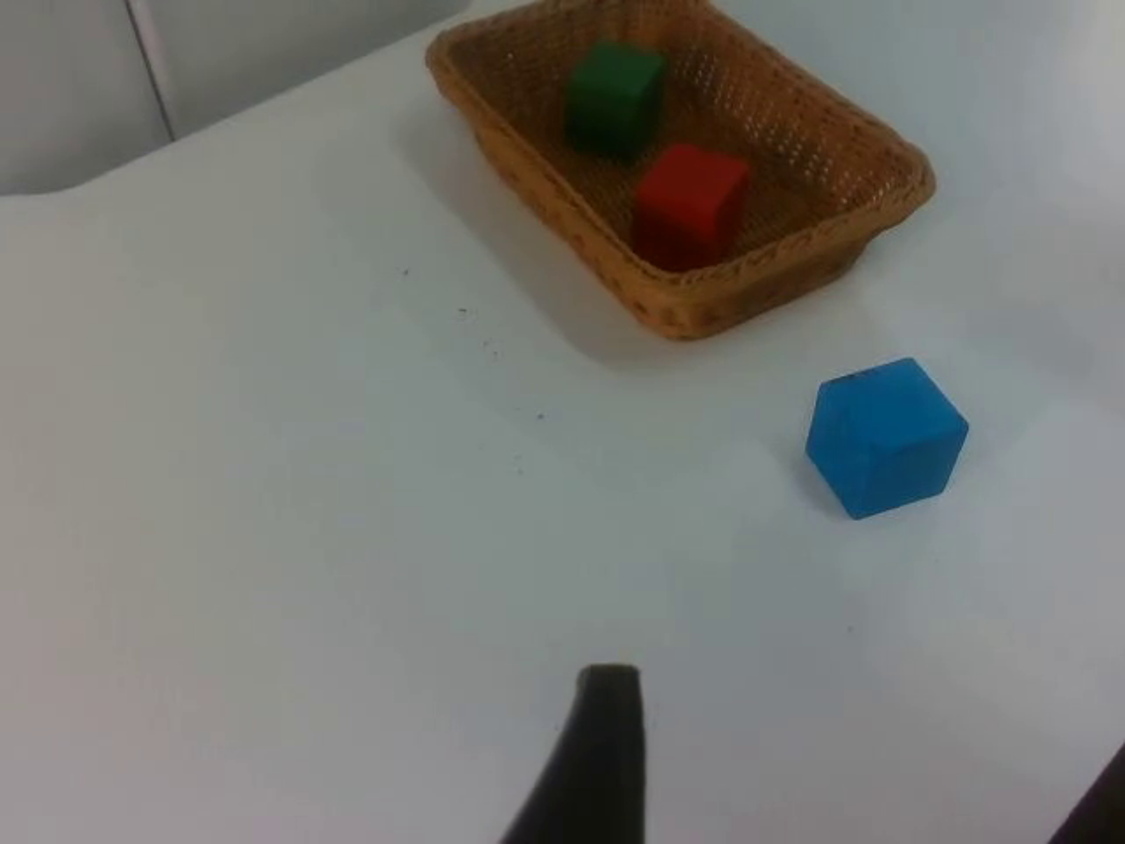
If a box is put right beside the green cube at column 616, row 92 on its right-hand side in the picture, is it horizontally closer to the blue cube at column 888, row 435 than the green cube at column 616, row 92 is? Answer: yes
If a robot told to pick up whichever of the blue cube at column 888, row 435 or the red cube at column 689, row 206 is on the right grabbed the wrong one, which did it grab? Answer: the red cube
